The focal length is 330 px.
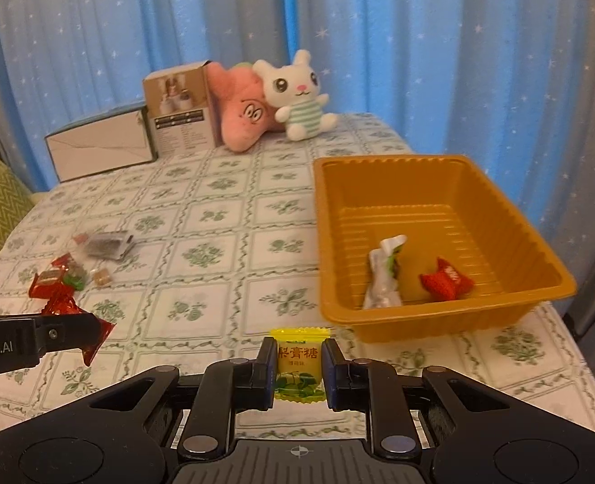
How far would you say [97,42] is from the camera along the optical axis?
0.82 m

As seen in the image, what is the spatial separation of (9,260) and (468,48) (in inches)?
43.90

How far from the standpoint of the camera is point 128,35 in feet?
2.67

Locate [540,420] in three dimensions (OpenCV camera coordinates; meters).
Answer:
(0.053, 0.038, 0.052)

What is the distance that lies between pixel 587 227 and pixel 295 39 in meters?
1.05

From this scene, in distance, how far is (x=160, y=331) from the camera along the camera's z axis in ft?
0.99

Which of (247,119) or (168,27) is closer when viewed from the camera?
(247,119)

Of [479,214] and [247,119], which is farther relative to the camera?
[247,119]

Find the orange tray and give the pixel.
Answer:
(444, 319)

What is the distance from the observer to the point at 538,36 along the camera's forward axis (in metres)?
0.61

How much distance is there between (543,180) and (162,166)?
1.10 metres

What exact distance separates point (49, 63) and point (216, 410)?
1.43 meters

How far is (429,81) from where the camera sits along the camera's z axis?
79.3cm

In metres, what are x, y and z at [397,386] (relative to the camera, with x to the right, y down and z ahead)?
(0.025, 0.036, 0.078)

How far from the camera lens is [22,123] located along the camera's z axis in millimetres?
1045

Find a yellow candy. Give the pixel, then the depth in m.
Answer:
[299, 362], 0.129 m

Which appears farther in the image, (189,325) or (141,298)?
(141,298)

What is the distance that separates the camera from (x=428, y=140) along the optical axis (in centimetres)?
90.0

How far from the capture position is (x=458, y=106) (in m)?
0.81
